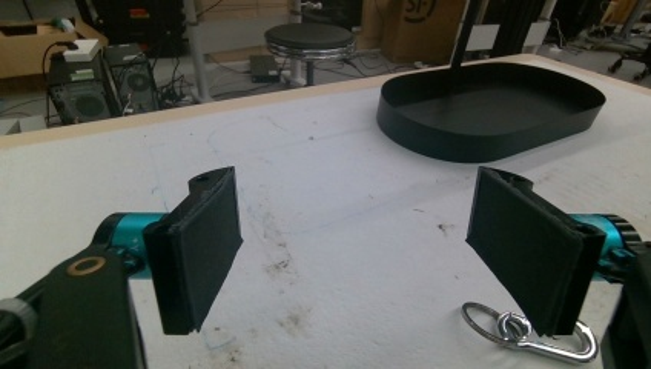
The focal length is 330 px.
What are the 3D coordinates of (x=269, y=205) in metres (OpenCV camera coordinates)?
(-0.042, 0.015, 0.251)

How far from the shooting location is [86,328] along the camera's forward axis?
4.9 centimetres

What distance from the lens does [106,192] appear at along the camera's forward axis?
0.252 meters

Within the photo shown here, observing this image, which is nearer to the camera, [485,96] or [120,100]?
[485,96]

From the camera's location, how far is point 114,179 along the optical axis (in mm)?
266

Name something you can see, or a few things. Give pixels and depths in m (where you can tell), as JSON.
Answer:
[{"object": "carabiner clip", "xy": [528, 337]}, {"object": "tray", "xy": [493, 116], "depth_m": 0.402}]

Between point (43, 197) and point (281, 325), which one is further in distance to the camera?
point (43, 197)

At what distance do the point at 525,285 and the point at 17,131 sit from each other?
163.1 centimetres

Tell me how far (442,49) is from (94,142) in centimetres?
271.6

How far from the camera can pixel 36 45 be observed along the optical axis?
1797 mm

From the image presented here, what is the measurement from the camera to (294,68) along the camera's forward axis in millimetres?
2111

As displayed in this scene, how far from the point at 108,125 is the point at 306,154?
0.207 metres

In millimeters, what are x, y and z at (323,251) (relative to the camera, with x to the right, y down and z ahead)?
(-2, 44, 218)

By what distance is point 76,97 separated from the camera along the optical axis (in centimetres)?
116.2

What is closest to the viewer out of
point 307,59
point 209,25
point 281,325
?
point 281,325

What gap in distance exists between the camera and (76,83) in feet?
3.759

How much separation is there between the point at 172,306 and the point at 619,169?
40.2 centimetres

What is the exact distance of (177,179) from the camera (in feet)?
0.887
